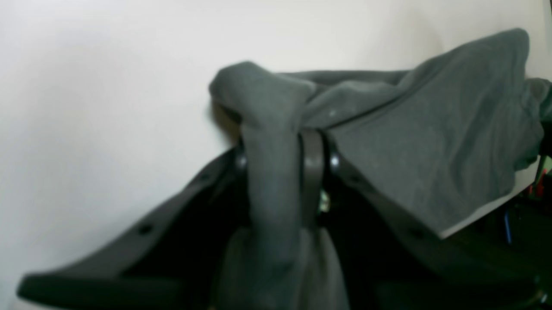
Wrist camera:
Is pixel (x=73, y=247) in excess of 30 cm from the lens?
No.
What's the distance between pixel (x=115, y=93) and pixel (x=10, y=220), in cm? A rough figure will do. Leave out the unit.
6
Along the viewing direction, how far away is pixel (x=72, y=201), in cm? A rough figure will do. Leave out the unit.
10
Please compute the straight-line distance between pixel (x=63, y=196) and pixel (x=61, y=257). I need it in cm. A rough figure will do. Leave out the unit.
3
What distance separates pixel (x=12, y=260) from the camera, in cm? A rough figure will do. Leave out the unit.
9
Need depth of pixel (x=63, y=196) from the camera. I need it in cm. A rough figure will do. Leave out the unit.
10
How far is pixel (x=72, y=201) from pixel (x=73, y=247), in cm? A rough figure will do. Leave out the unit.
2
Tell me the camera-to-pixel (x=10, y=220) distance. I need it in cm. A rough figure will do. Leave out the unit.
9
